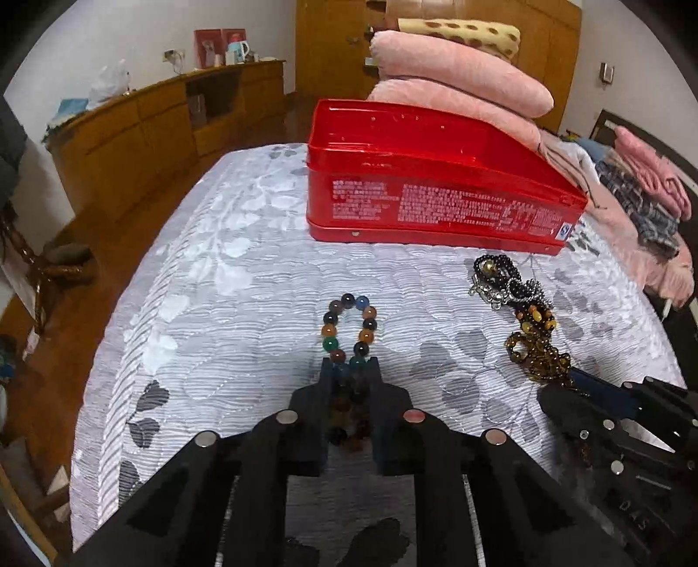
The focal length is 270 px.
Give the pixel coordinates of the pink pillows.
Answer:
(458, 73)

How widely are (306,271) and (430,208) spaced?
0.093 meters

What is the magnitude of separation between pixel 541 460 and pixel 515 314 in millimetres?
98

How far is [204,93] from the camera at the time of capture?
1304mm

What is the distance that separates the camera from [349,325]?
0.474 feet

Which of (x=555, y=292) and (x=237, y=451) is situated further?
(x=555, y=292)

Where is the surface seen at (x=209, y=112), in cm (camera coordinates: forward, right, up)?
(146.2, -106.0, 139.3)

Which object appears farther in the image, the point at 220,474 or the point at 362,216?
the point at 362,216

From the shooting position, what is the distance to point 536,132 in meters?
0.650

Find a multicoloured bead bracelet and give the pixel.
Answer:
[349,322]

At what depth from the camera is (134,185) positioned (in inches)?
38.26

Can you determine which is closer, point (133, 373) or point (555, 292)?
point (133, 373)

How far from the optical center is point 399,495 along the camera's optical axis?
89mm

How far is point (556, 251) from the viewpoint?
20.1 cm

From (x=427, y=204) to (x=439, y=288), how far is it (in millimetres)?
56

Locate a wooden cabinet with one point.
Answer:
[144, 127]

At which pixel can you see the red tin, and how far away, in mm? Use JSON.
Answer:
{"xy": [436, 192], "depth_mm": 158}

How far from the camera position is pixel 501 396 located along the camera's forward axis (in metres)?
0.120

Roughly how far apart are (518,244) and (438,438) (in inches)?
7.67

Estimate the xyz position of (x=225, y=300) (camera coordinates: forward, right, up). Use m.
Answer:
(0.149, -0.074, -0.002)

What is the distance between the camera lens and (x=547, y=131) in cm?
206.1
